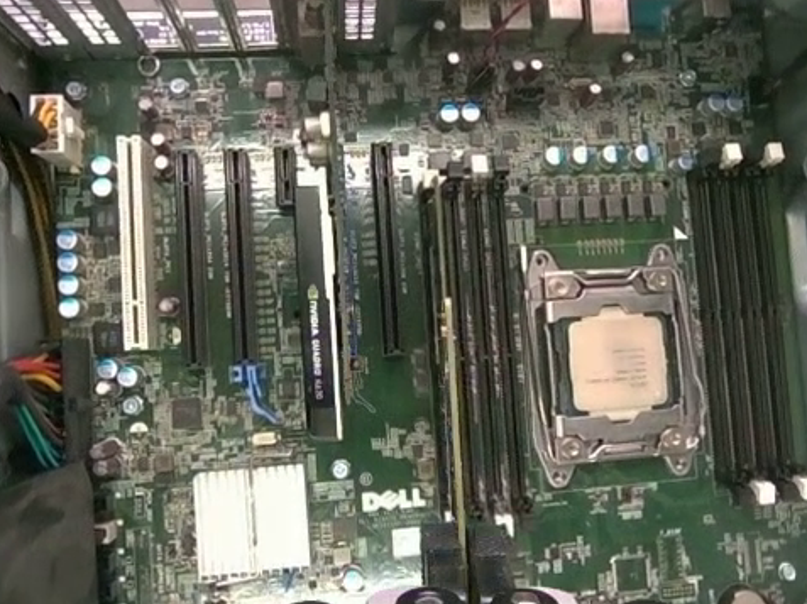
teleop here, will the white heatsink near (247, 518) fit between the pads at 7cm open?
Yes
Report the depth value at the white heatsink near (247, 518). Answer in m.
0.265m
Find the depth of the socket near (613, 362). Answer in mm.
289mm
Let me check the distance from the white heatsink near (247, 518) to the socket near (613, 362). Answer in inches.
6.5in
